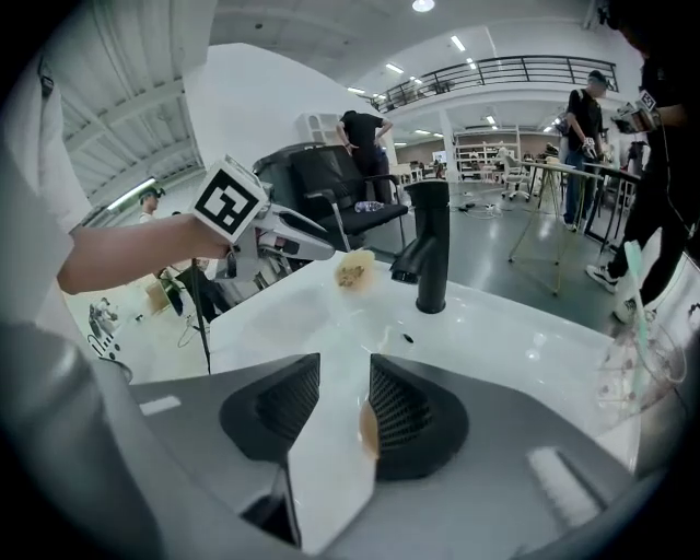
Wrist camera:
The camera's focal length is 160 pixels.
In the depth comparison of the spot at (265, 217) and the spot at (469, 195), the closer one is the spot at (265, 217).
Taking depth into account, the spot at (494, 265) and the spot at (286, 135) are 317.3 cm apart.
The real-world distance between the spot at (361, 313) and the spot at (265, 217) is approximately 20.6 cm.
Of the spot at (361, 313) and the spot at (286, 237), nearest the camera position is the spot at (286, 237).
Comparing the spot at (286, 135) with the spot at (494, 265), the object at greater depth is the spot at (286, 135).
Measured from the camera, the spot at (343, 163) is 121.2 cm away.
